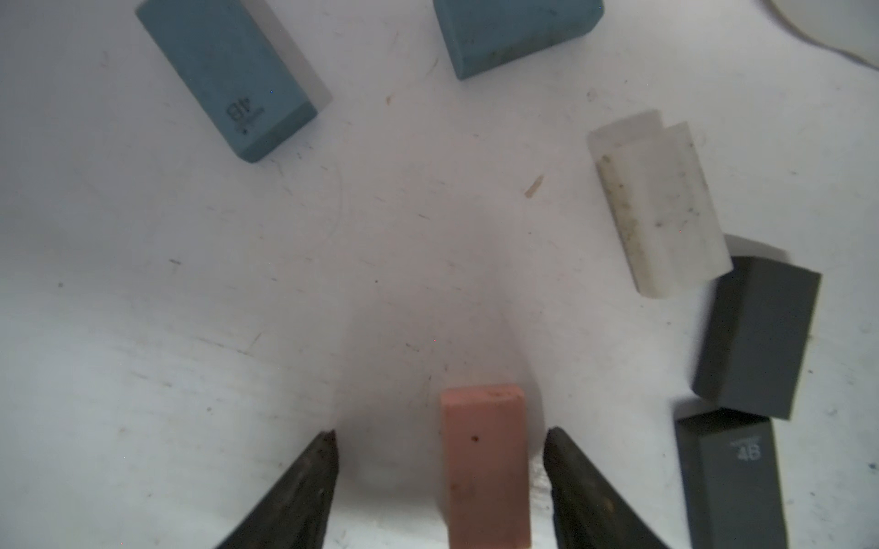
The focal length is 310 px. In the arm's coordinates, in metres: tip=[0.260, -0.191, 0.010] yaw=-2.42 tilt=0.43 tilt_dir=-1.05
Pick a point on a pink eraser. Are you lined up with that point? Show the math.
Pink eraser: at (483, 412)
Where the gripper would land: (437, 442)
Offset right in the picture ≈ 0.013 m
Offset up in the picture ≈ 0.011 m
Picture right, in the arm's axes = (cos(yaw), sin(yaw)) = (cos(-2.42), sin(-2.42)) = (-0.751, -0.661)
Picture up, in the arm's axes = (-sin(yaw), cos(yaw)) = (0.661, -0.751)
Move = offset right × picture right + offset up × picture up = 0.013 × (-0.751, -0.661) + 0.011 × (0.661, -0.751) = (-0.002, -0.017) m
Goal = tip + move = (0.260, -0.191) + (-0.002, -0.017) = (0.258, -0.208) m
Distance to move = √((-0.002)² + (-0.017)²) = 0.017 m
Lined up (within 0.02 m)? 0.017 < 0.02, so yes
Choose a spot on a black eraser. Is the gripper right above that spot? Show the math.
Black eraser: at (755, 340)
Where the gripper would land: (437, 442)
Offset right in the picture ≈ 0.096 m
Offset up in the picture ≈ 0.030 m
Picture right, in the arm's axes = (cos(yaw), sin(yaw)) = (cos(-2.42), sin(-2.42)) = (-0.751, -0.661)
Picture up, in the arm's axes = (-sin(yaw), cos(yaw)) = (0.661, -0.751)
Move = offset right × picture right + offset up × picture up = 0.096 × (-0.751, -0.661) + 0.030 × (0.661, -0.751) = (-0.052, -0.086) m
Goal = tip + move = (0.260, -0.191) + (-0.052, -0.086) = (0.208, -0.277) m
Distance to move = √((-0.052)² + (-0.086)²) = 0.100 m
Lined up (within 0.02 m)? 0.100 ≥ 0.02, so no
